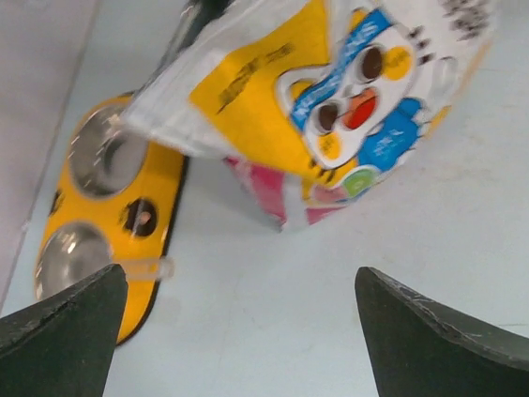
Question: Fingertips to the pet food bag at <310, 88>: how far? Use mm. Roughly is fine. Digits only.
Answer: 163

